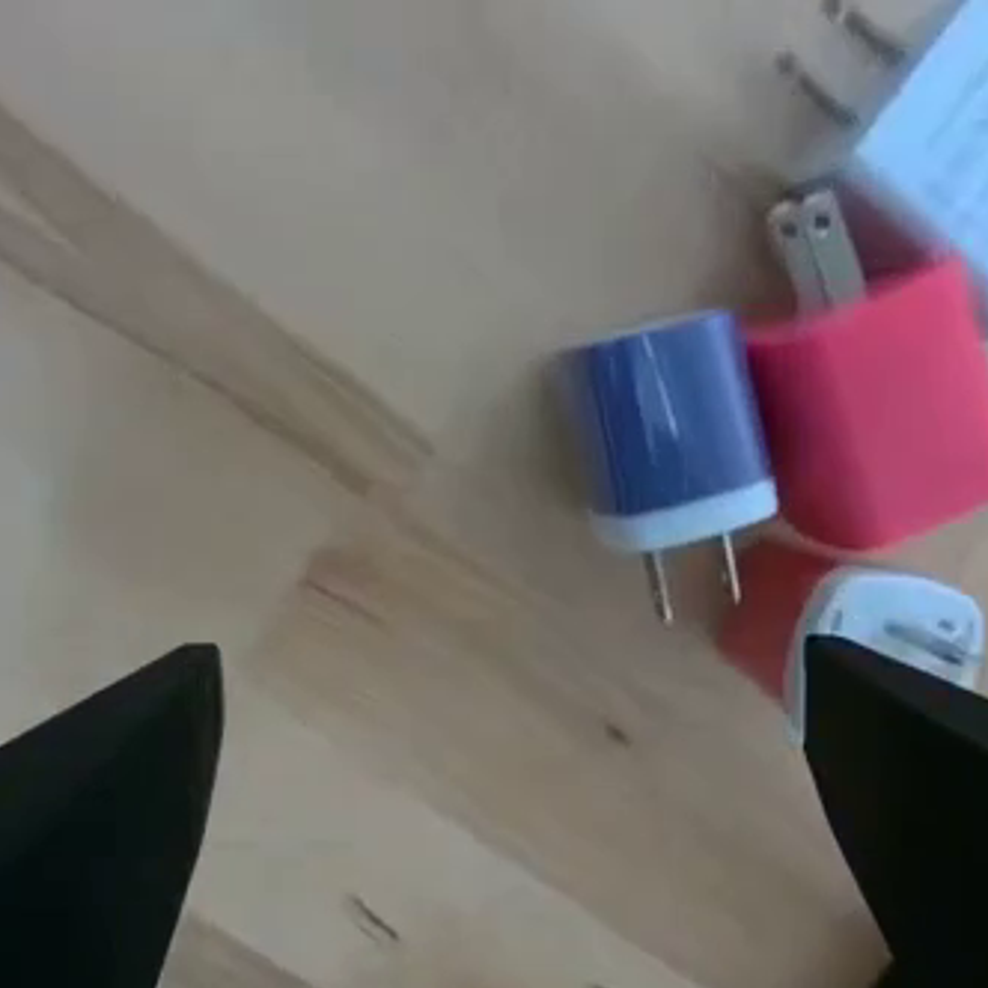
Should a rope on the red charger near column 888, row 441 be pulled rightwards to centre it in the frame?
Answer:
No
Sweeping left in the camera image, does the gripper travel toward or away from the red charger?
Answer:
Away from
